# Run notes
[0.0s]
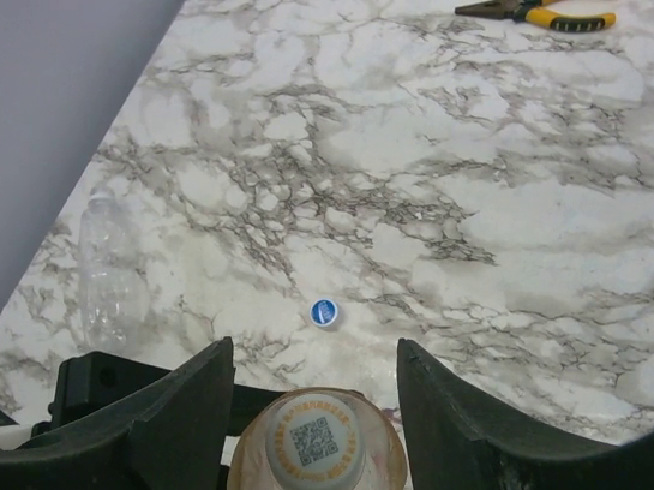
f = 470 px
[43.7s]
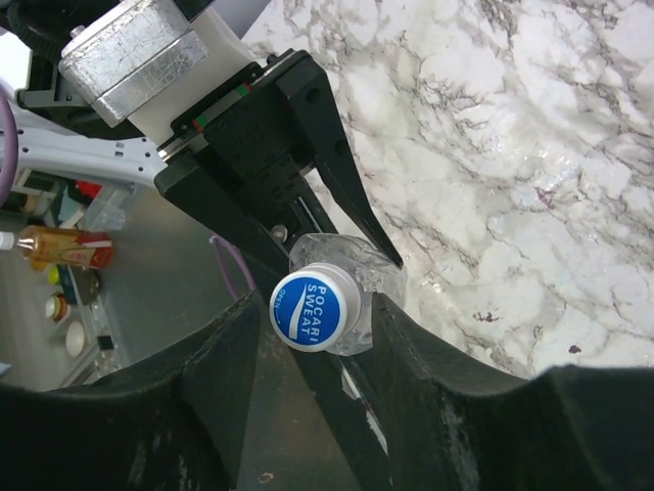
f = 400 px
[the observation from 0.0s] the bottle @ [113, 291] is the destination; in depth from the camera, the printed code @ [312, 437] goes farther
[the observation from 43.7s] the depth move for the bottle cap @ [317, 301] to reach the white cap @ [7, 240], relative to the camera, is farther
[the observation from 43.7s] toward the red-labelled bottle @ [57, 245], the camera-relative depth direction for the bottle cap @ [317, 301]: farther
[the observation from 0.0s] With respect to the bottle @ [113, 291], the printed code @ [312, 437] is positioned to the right in the frame.
